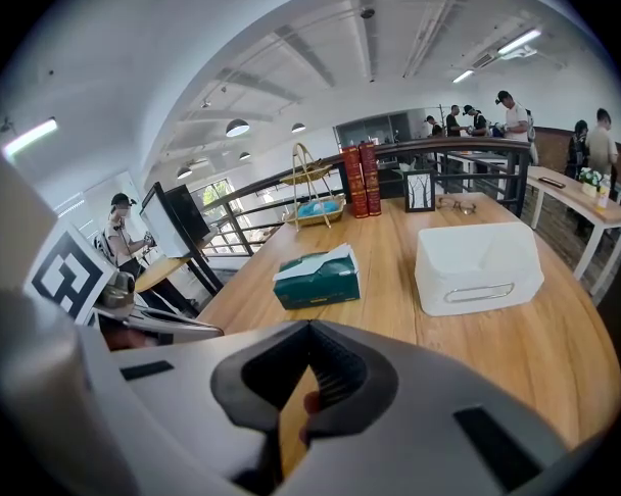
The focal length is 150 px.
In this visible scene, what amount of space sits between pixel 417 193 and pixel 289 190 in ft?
18.766

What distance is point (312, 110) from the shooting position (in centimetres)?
411.6

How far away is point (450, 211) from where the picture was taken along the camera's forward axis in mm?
431

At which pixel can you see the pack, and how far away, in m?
(317, 278), 0.268 m

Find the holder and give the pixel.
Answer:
(478, 267)

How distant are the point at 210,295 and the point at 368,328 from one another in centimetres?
201.6

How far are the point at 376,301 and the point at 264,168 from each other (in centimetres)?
645.6

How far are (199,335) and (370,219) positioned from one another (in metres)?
0.586

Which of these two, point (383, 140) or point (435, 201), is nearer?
point (435, 201)

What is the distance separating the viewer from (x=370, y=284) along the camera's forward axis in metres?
0.318

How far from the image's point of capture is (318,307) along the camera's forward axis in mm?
310

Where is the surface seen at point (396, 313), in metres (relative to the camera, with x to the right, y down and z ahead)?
(0.154, 0.119, 0.241)

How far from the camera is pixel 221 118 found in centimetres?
311.5

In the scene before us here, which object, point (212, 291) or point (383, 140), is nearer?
point (212, 291)

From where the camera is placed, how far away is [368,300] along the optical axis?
0.286 metres

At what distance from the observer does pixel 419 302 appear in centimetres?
24.0

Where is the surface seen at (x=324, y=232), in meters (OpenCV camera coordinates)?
(0.053, -0.061, 0.586)

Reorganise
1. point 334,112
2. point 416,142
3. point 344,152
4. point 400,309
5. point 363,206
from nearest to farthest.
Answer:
point 400,309, point 344,152, point 363,206, point 416,142, point 334,112

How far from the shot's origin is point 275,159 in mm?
5295
